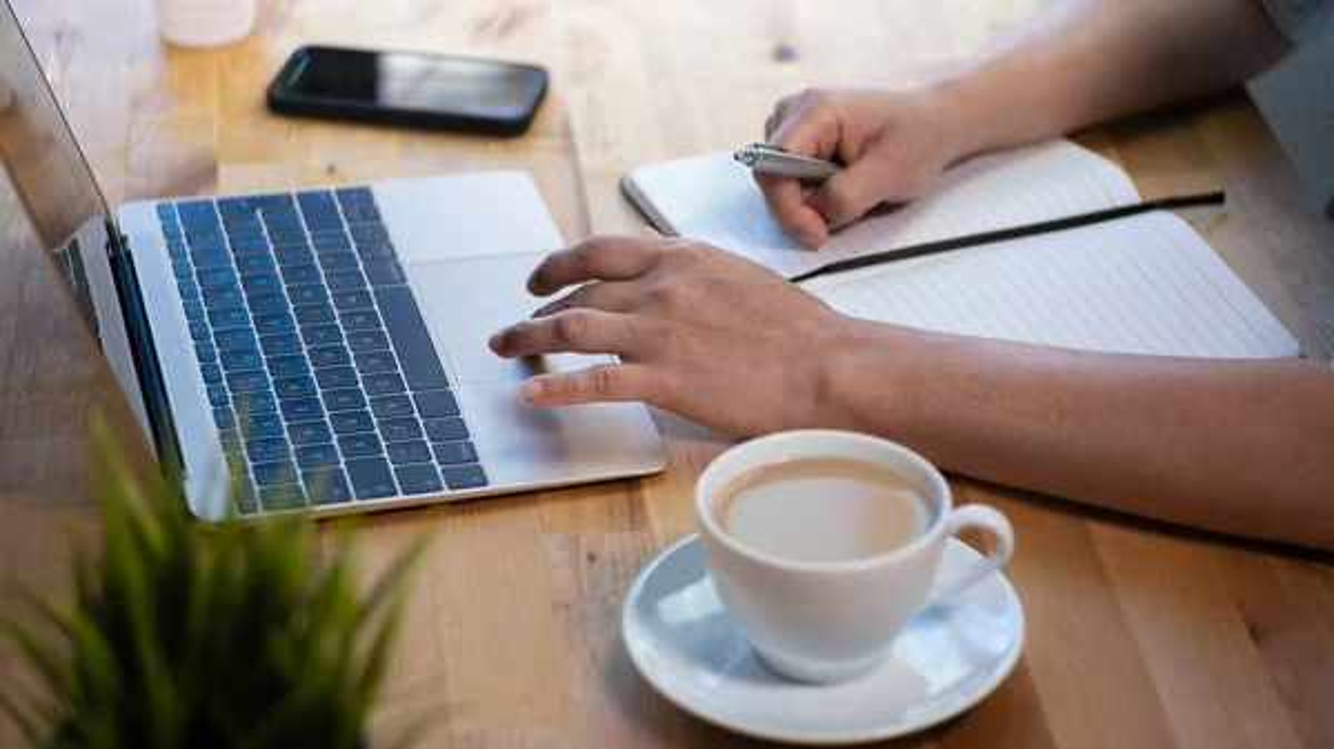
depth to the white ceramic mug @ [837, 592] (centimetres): 100.9
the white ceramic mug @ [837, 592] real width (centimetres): 9.0
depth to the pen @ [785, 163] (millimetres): 1343
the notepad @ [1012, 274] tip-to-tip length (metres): 0.317
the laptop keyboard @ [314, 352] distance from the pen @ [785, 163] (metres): 0.255
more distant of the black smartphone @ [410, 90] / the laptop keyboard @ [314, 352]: black smartphone
